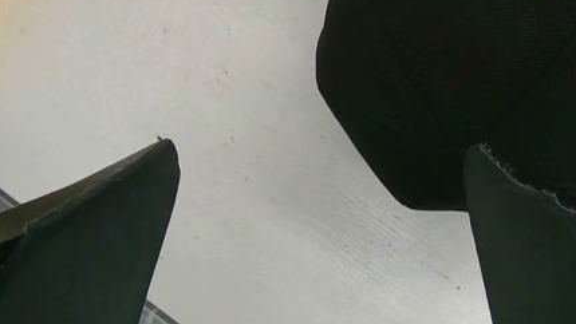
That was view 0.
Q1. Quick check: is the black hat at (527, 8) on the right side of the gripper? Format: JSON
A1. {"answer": true}

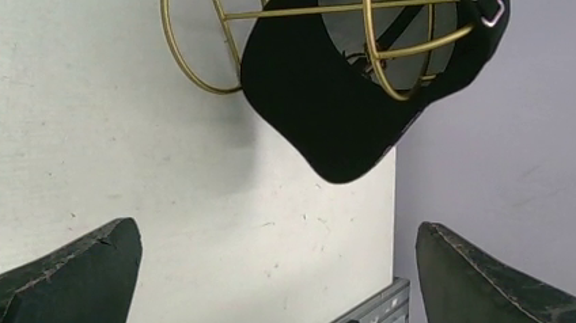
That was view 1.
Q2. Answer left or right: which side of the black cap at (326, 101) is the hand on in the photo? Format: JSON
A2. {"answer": "left"}

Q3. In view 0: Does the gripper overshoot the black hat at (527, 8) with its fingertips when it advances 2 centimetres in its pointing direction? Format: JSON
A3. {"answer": false}

